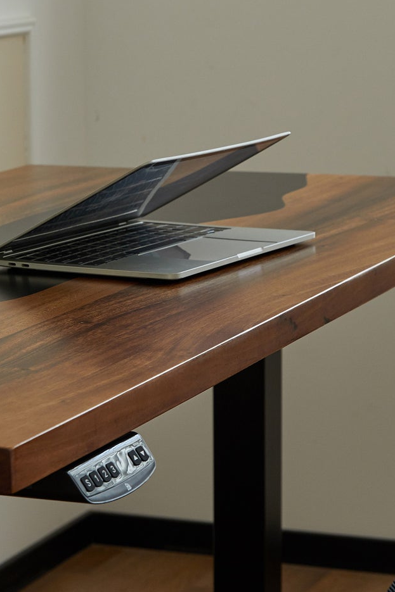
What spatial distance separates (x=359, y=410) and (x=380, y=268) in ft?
4.78

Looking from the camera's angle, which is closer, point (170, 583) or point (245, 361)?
point (245, 361)

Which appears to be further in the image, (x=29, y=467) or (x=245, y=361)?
(x=245, y=361)

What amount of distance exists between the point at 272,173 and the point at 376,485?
0.90 m

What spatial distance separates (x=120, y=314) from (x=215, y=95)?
1.73 m

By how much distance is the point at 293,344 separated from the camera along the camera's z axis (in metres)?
3.12

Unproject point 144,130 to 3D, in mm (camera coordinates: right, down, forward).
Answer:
(-108, -334, 3146)

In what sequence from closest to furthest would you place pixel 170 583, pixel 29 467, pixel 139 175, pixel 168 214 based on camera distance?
1. pixel 29 467
2. pixel 139 175
3. pixel 168 214
4. pixel 170 583

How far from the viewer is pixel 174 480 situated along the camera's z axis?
323 centimetres

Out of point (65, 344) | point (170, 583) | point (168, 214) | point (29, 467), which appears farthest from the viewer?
point (170, 583)

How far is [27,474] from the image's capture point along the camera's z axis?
1037mm

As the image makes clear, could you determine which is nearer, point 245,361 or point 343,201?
point 245,361

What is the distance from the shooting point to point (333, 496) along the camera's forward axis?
3120mm

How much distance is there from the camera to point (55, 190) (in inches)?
86.6

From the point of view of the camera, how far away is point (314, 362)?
309cm

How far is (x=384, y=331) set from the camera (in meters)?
3.03

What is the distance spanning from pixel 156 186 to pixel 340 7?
1368mm

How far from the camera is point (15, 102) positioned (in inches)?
115

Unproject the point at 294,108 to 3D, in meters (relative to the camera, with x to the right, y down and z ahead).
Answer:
(0.19, -0.36, 3.04)

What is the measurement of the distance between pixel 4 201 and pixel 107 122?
3.62 feet

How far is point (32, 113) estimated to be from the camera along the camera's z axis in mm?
2957

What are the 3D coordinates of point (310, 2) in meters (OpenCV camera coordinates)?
(0.22, -0.56, 2.99)

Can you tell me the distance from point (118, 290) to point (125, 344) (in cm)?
23
